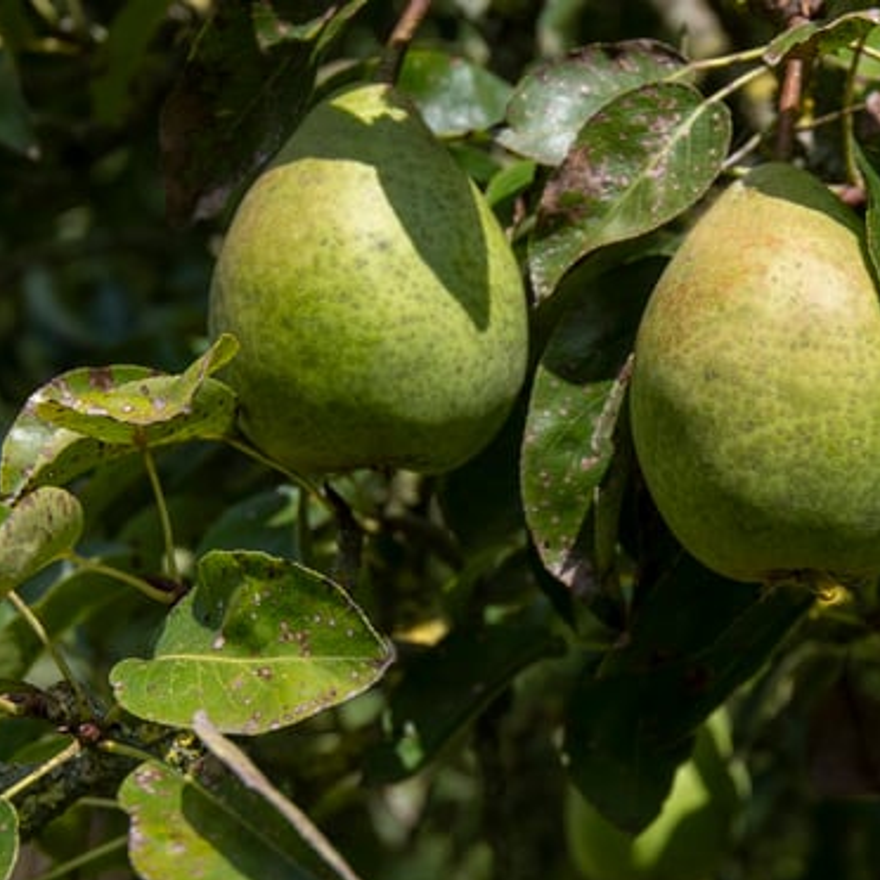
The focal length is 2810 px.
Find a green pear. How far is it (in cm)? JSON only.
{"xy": [781, 396], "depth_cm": 55.9}
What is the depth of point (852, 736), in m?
0.746
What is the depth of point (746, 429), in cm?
56.1
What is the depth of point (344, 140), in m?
0.617
